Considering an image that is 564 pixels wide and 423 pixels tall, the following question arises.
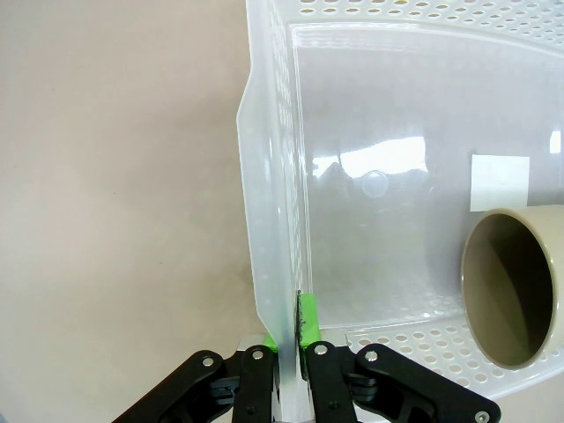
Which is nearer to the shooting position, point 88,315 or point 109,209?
point 109,209

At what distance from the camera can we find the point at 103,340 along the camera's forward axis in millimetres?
210

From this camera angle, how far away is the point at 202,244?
7.29 inches

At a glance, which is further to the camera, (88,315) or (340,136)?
(88,315)

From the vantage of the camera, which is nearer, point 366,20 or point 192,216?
point 366,20

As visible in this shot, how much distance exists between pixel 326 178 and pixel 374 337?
0.104 metres

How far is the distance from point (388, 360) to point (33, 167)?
245 millimetres

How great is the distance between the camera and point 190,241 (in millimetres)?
185

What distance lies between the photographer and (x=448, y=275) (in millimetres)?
182

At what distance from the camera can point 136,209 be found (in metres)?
0.182

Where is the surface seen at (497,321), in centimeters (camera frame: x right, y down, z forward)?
(13.0, 6.3, 15.4)

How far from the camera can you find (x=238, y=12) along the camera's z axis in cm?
15.2

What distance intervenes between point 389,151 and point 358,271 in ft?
0.237

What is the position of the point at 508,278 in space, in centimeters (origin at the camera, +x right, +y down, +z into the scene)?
(14.4, 4.0, 16.4)

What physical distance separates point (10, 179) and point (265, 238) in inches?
8.91

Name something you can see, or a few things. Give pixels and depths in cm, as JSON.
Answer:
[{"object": "tan cup", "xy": [511, 300], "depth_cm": 15.8}, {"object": "basket", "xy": [271, 176], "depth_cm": 9.5}]

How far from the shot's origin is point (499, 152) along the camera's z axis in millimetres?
162

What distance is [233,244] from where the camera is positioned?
184 millimetres
